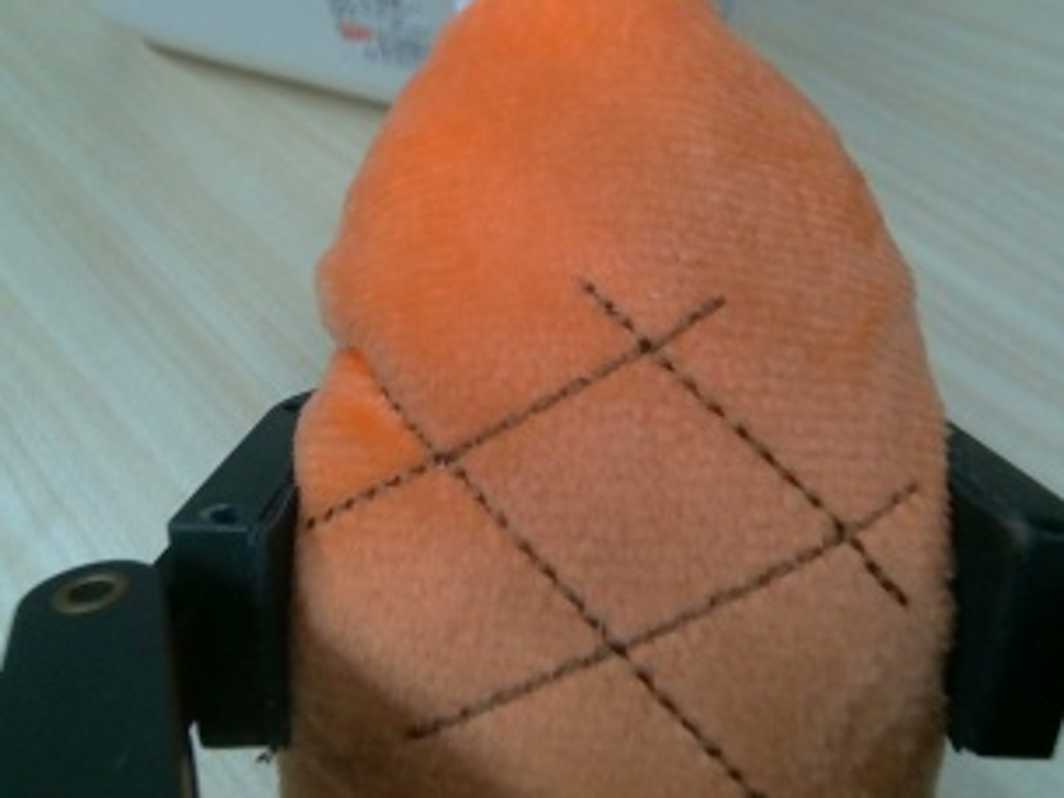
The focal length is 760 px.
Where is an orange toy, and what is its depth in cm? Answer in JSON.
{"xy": [621, 544], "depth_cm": 6.5}
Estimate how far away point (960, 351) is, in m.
0.189
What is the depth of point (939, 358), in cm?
18.9
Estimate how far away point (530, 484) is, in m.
0.066
